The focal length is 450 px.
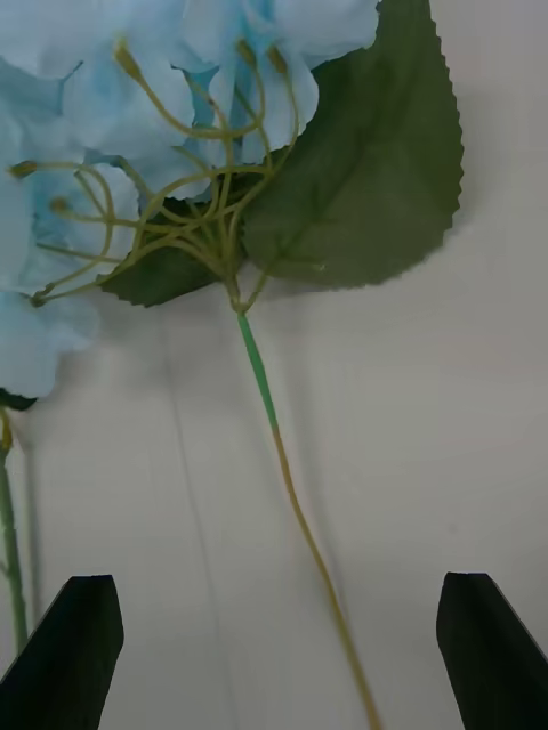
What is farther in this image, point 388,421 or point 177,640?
point 177,640

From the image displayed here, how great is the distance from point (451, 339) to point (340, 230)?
0.060 m

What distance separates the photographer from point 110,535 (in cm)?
21.1

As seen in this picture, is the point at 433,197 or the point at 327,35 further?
the point at 433,197

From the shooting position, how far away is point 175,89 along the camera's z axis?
5.19 inches

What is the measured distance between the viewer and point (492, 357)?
0.544 feet

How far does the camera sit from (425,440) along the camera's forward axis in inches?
6.83

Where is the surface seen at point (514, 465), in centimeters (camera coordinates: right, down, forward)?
(9.2, 3.7, 16.6)

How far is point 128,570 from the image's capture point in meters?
0.209

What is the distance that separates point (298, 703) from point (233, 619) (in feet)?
0.145

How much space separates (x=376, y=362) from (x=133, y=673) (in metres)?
0.186

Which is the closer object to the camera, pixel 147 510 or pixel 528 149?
pixel 528 149

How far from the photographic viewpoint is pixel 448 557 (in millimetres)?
173

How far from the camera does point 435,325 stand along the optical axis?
17.0 centimetres

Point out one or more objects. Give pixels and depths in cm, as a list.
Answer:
- stem [299,512]: 18.7 cm

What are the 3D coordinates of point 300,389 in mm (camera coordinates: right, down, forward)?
(13, 9, 185)

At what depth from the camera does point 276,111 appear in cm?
14.9

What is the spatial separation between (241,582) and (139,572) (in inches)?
1.96
